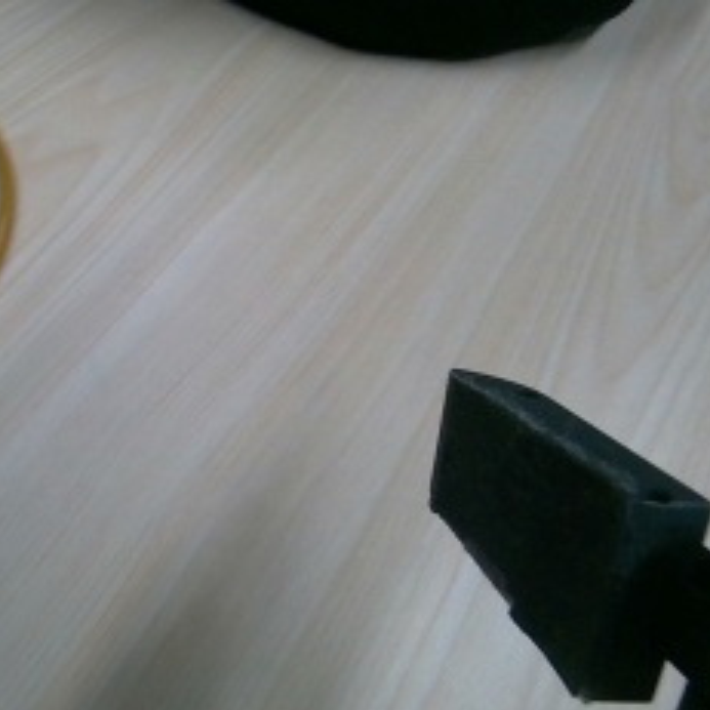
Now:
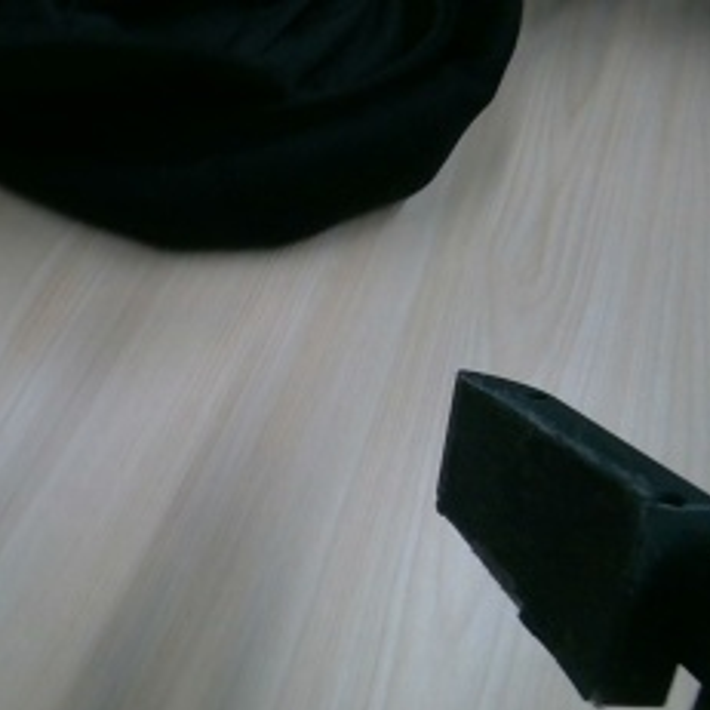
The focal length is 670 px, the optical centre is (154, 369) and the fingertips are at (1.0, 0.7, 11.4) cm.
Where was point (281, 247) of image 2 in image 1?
[458, 64]
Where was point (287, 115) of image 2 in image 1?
out of view
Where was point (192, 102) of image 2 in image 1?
out of view
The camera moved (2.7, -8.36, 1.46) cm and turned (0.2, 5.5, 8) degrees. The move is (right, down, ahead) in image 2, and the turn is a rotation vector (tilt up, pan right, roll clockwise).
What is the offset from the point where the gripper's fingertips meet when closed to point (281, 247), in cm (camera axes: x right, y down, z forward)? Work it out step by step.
In image 1: (458, 64)
Lens distortion: small
Without the rotation = (458, 64) rotated by (-0.2, -5.5, -8) degrees = (340, 44)
Parallax in y = 44 − 247 = -203 px
Pixels from centre = 44 − 369 = -325 px
Depth = (focal length × move down − pixels from centre × move ahead) ÷ parallax = (670 × (-8.36) − (-325) × 1.46) ÷ (-203) = (-5601.2 − (-474.5)) ÷ (-203) = -5126.7 ÷ (-203) = 25.3 cm
Right of the camera = (x − centre x) × depth ÷ focal length = (281 − 154) × 25.3 ÷ 670 = 4.8 cm
Down from the camera = (y − centre y) × depth ÷ focal length = (247 − 369) × 25.3 ÷ 670 = -4.6 cm
Offset = (right, down, depth) − fingertips = (4.8, -4.6, 25.3) − (1.0, 0.7, 11.4) = (3.8, -5.3, 13.9) cm
Between the fingers? no
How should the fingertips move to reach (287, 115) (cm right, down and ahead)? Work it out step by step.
In image 1: out of view, so can't triangulate
Depth ≈ 22.0 cm
Right of the camera = (x − centre x) × depth ÷ focal length = (287 − 154) × 22.0 ÷ 670 = 4.4 cm
Down from the camera = (y − centre y) × depth ÷ focal length = (115 − 369) × 22.0 ÷ 670 = -8.3 cm
Offset = (right, down, depth) − fingertips = (4.4, -8.3, 22.0) − (1.0, 0.7, 11.4) = (3.4, -9.0, 10.6) cm
Between the fingers? no
